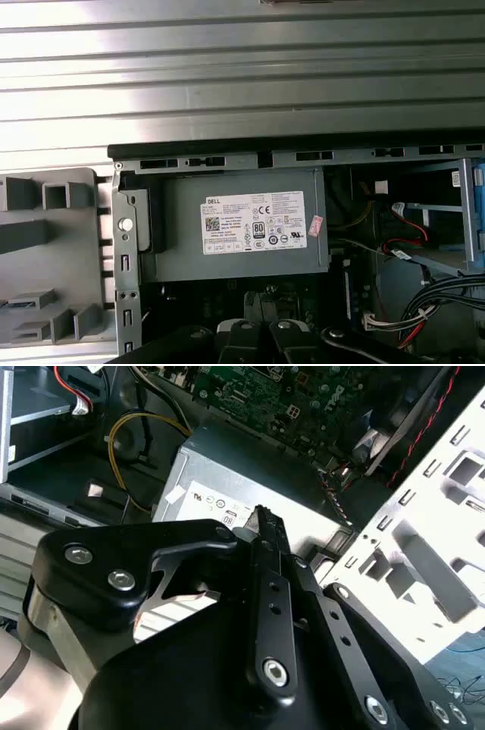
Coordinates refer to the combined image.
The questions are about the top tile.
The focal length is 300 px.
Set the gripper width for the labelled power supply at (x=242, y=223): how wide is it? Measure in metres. I'd put it at 0.078 m.
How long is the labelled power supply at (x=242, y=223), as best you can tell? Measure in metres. Roughly 0.117 m.
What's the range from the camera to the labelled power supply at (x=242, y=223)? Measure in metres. 0.225 m.
